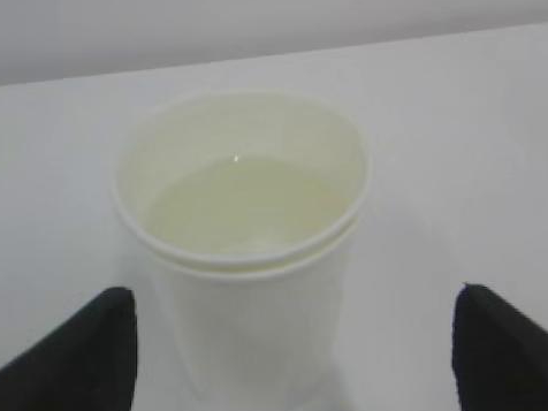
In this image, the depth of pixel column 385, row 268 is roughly 9.4 in.
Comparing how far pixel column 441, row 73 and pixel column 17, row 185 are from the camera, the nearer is pixel column 17, row 185.
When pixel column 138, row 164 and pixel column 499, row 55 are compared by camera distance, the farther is pixel column 499, row 55.
